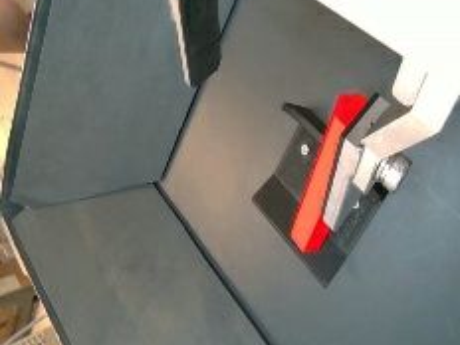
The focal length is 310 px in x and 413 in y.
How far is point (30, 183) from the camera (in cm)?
48.6
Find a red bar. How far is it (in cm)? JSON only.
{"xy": [310, 230], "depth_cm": 33.0}
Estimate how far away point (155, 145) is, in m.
0.482
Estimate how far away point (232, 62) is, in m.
0.427
